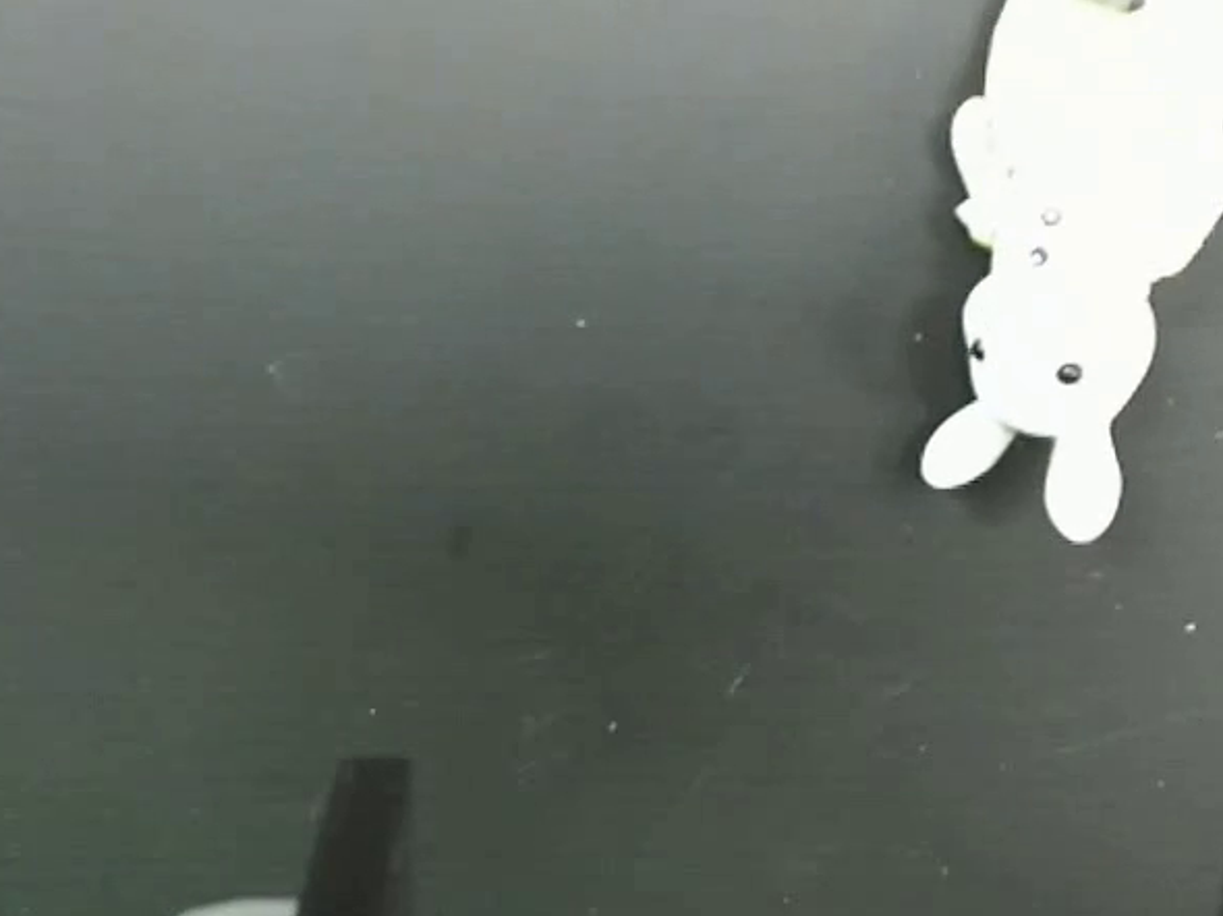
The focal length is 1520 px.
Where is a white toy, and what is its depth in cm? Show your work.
Pixel: (1101, 158)
Edge pixels: (966, 185), (1184, 267)
Size in pixels = sqrt((1184 - 966)**2 + (267 - 185)**2) = 233 px
Physical size ~ 4.0 cm
Distance from the camera = focal length * physical size / size in pixels = 1520 * 4.0 / 233 = 26.1 cm
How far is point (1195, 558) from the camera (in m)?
0.30
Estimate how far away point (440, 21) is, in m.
0.29
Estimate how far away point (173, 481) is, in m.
0.33
